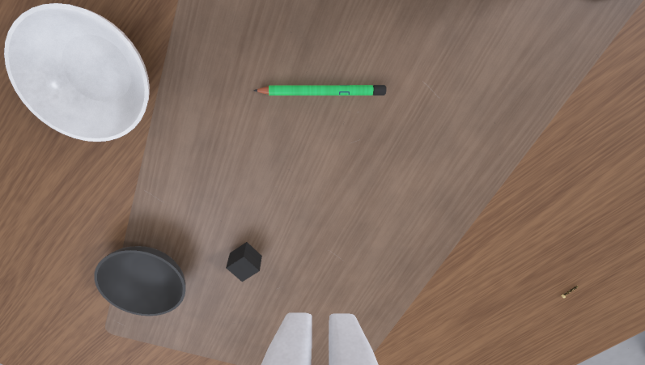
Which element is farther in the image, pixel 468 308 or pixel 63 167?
pixel 468 308

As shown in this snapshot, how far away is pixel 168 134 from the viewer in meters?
0.364

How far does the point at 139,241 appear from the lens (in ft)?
1.392

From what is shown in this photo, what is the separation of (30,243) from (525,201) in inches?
21.66

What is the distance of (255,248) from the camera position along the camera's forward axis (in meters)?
0.435

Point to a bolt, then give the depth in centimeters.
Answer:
(569, 291), 48.2 centimeters

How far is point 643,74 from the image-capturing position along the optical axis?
354 millimetres

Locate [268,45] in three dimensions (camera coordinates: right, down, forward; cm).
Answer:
(-4.7, -11.8, 32.8)

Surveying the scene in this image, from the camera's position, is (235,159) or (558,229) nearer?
(235,159)

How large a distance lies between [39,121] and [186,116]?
13.9cm

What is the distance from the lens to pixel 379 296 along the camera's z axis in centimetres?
47.9

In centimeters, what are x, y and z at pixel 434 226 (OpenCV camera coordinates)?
(12.5, 4.9, 42.8)

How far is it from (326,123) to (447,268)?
0.778 feet

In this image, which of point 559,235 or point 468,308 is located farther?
point 468,308

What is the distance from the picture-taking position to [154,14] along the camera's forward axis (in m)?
0.313

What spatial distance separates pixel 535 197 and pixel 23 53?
19.54 inches

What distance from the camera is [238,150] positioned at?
374mm

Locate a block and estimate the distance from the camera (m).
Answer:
[243,261], 0.410 m

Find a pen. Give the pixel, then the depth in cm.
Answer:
(324, 90), 34.0 cm

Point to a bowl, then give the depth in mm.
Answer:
(77, 72), 328 mm

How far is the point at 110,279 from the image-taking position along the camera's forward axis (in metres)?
0.429
